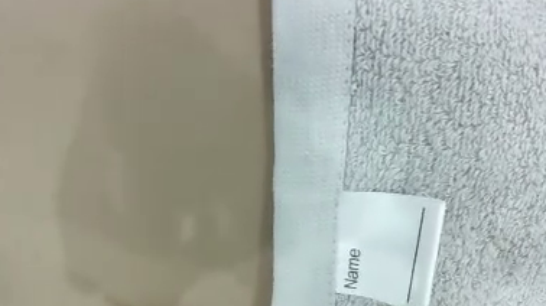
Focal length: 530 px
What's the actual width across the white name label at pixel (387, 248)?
around 2.7cm

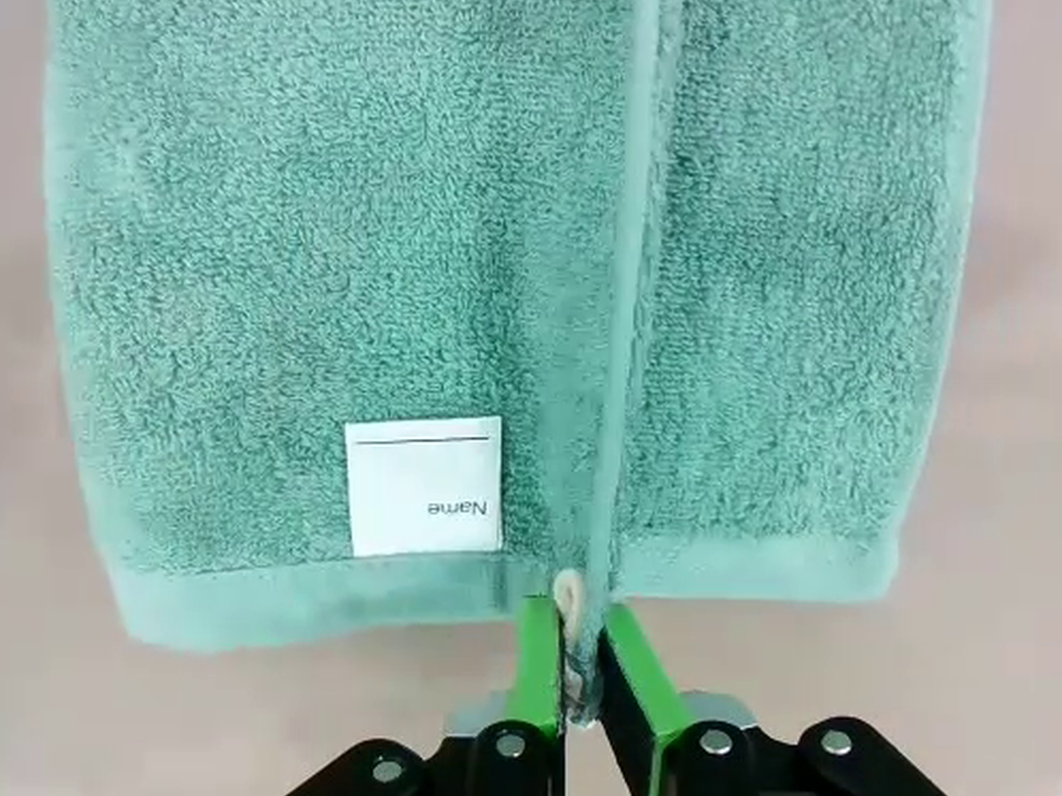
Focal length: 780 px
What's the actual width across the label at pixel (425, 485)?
around 3.2cm

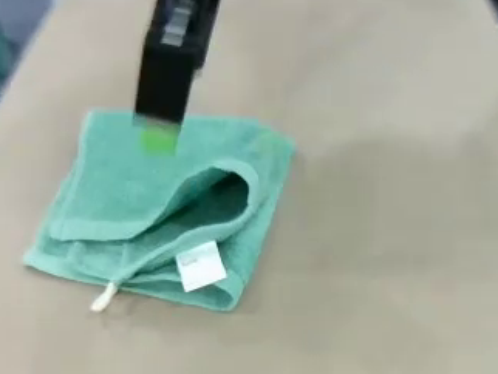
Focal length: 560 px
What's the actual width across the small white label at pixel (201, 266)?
around 3.3cm

